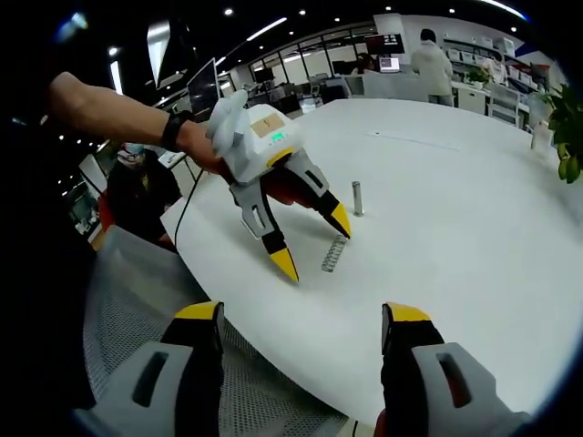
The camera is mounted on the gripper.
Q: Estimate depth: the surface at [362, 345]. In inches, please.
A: About 6.4 in from the camera.
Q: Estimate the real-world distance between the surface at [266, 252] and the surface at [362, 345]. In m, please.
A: 0.194 m or so.
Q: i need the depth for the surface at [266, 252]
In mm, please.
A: Somewhere near 295 mm.
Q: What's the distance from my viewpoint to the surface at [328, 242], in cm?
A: Somewhere near 27.6 cm.
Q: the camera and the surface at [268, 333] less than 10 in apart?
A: yes
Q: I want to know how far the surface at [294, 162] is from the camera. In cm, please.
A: The surface at [294, 162] sits about 21.2 cm away.
